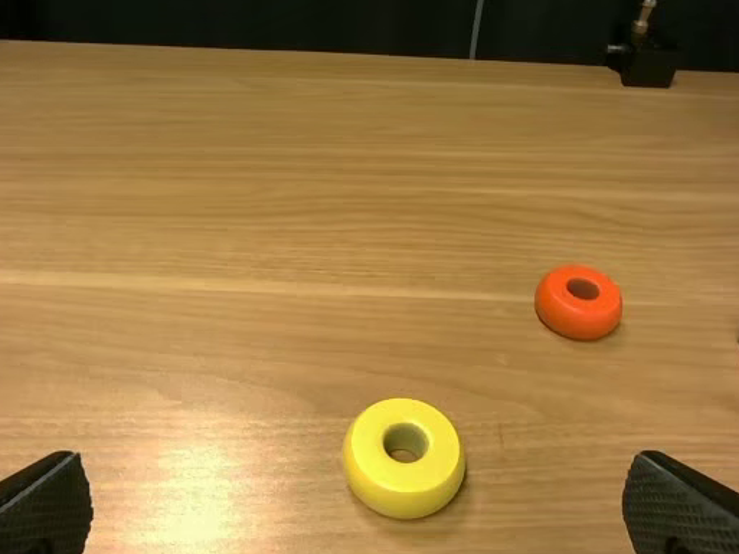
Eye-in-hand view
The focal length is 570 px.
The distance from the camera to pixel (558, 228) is 14.5 inches.
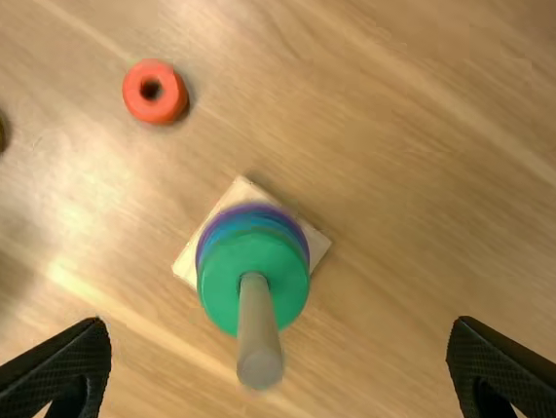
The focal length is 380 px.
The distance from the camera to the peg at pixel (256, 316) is 5.4 inches.
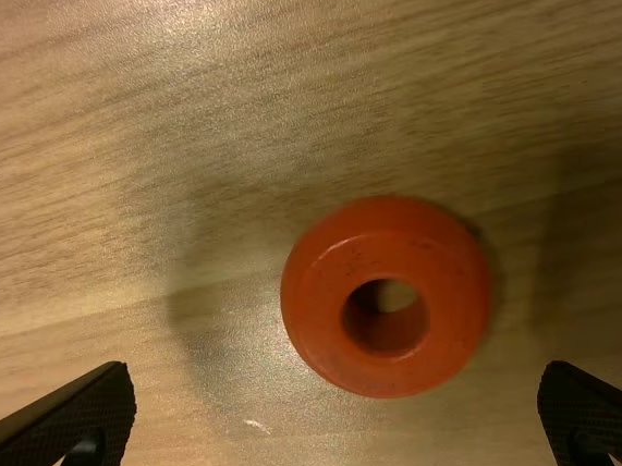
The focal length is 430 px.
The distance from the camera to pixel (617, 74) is 3.2 inches.
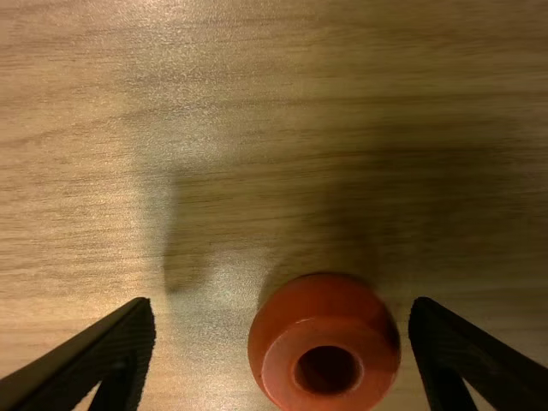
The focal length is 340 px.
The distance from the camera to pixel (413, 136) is 3.5 inches.
